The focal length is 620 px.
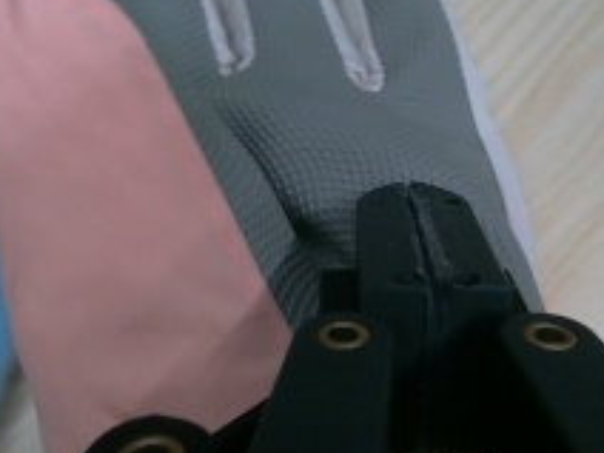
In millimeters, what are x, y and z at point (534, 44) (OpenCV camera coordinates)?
(65, -51, 165)

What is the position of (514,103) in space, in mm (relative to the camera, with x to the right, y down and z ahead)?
(56, -32, 158)

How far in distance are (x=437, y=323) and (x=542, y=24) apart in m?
0.124

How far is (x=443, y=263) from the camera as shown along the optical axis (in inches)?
3.26

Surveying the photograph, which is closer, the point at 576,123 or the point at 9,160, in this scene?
the point at 9,160

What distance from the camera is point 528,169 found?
0.495 feet

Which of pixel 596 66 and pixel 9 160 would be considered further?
pixel 596 66

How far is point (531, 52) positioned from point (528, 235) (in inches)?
2.22

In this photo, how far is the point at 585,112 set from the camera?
15.8 centimetres

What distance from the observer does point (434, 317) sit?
7.8 centimetres

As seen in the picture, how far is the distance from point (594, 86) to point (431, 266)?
0.108m

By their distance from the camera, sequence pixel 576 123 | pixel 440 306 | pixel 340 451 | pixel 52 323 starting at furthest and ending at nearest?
pixel 576 123 > pixel 52 323 > pixel 440 306 > pixel 340 451

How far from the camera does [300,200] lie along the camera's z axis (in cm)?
11.0

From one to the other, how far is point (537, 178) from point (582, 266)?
0.96 inches

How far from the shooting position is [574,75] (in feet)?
0.530

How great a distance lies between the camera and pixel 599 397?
0.060 meters

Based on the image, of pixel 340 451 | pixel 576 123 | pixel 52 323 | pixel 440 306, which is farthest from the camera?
pixel 576 123

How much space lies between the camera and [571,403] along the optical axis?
0.194 feet

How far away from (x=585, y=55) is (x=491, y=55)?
0.027 m

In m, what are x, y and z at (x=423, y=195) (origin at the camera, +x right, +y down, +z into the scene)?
(0.020, -0.005, 0.102)

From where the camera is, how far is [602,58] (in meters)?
0.164

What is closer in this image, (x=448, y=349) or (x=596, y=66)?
(x=448, y=349)
